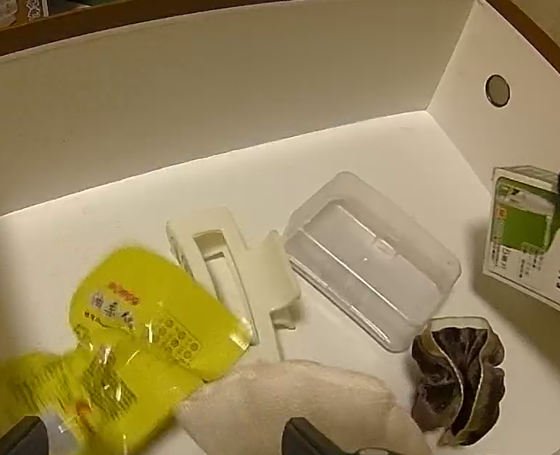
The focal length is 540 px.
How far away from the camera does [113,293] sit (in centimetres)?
21.4

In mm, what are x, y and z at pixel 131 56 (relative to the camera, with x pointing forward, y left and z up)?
(235, 65, 80)

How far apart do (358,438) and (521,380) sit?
15.9cm

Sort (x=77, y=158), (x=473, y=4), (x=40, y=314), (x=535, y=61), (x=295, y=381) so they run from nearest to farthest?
(x=295, y=381)
(x=40, y=314)
(x=77, y=158)
(x=535, y=61)
(x=473, y=4)

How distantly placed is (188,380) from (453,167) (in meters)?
0.25

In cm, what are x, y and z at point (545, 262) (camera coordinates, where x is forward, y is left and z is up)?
(23.5, -12.7, -1.2)

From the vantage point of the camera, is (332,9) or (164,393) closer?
(164,393)

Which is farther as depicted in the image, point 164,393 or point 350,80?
point 350,80

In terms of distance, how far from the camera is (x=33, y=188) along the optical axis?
0.27m

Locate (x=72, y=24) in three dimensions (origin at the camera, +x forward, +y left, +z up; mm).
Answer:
(208, 84, 89)

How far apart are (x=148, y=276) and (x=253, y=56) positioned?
0.13 meters

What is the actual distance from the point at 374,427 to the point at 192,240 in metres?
0.13

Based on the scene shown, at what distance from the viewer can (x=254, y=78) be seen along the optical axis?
0.29m

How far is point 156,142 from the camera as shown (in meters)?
0.29

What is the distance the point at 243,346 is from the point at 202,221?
73 millimetres

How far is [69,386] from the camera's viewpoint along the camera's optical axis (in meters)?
0.20

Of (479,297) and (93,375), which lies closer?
(93,375)

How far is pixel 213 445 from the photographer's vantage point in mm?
196

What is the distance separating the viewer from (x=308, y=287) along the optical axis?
0.941 feet

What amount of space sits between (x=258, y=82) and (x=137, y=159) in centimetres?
8.0

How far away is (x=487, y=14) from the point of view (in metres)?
0.31

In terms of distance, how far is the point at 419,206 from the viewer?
33.8cm

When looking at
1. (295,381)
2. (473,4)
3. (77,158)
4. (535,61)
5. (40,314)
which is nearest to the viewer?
(295,381)
